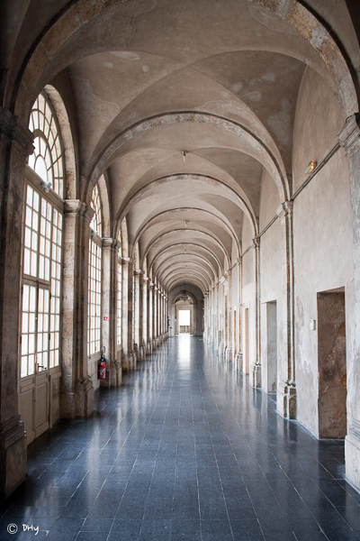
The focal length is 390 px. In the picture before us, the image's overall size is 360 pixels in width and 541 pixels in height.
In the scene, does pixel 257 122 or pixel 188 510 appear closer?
pixel 188 510

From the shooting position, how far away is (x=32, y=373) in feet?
21.3

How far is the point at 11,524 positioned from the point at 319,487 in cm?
341

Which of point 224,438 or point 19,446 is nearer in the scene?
point 19,446

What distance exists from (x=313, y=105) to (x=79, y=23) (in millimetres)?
4224

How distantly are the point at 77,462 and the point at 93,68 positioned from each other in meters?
6.69

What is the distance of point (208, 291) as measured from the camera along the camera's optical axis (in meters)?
38.8

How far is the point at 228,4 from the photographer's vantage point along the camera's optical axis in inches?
232

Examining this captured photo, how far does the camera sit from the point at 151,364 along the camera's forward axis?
17.9 metres

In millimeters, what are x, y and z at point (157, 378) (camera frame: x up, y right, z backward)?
(-3717, -793, -13609)

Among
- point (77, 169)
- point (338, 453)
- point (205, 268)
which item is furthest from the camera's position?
point (205, 268)

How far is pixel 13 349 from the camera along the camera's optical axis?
476 centimetres

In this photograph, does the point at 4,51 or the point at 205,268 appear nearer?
the point at 4,51

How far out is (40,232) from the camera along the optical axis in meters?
6.89

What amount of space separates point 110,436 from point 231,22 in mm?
7001

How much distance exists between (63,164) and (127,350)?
361 inches

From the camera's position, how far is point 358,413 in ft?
15.4

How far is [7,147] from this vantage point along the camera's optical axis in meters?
4.63

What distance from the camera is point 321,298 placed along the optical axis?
22.4ft

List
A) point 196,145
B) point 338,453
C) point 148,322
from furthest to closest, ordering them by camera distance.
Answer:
1. point 148,322
2. point 196,145
3. point 338,453

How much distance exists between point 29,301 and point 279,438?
15.6 feet

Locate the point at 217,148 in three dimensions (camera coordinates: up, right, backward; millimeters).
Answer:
(3539, 1084, -11430)

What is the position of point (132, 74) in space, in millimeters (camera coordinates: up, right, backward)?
(3728, -900, -7500)
